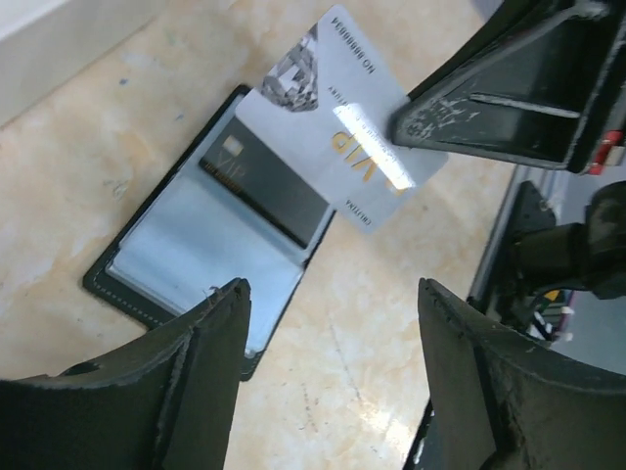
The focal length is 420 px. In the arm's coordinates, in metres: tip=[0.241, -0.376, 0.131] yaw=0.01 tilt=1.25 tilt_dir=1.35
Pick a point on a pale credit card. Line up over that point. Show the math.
Pale credit card: pixel (321, 105)
Where the gripper would land: (217, 319)
Offset right in the image: about -0.009 m (measured parallel to the ground, though from here the point appears right of the landing spot)
Offset up in the image: about 0.069 m
Image right, in the arm's axes = (cos(yaw), sin(yaw)) = (cos(0.01), sin(0.01)) = (1.000, 0.010)
Image up, in the arm's axes = (-sin(yaw), cos(yaw)) = (-0.010, 1.000)
Move = offset right * image right + offset up * image up = -0.009 * (1.000, 0.010) + 0.069 * (-0.010, 1.000) = (-0.010, 0.069) m
Goal = tip + move = (0.241, -0.376) + (-0.010, 0.069) = (0.231, -0.307) m
Distance to move = sqrt((-0.010)^2 + 0.069^2) = 0.070 m
Already lined up (within 0.02 m)? 0.070 >= 0.02, so no
